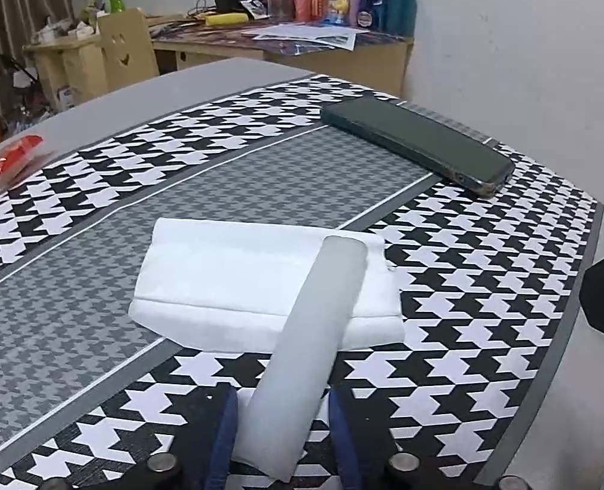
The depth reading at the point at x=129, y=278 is 16.6 centimetres.
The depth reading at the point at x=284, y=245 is 17.0 centimetres.
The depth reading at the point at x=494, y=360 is 14.0 centimetres.
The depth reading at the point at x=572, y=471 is 9.8 centimetres.
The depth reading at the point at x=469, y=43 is 82.8 centimetres.
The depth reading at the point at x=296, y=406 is 11.4 centimetres.
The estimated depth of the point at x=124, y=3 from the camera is 183.3 centimetres.
